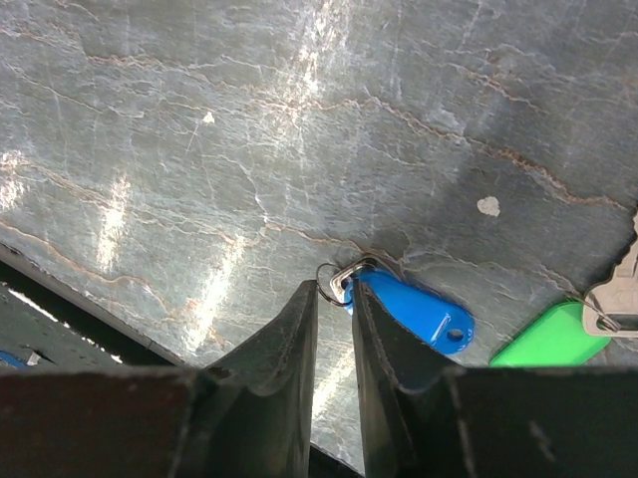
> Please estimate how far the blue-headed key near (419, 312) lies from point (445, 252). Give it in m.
0.024 meters.
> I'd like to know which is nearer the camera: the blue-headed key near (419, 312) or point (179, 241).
The blue-headed key near (419, 312).
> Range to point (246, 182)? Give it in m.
0.157 meters.
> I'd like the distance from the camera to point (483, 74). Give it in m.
0.115 meters.
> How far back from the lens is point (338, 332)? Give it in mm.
174 millimeters.
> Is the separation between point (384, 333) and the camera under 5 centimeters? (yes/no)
No.
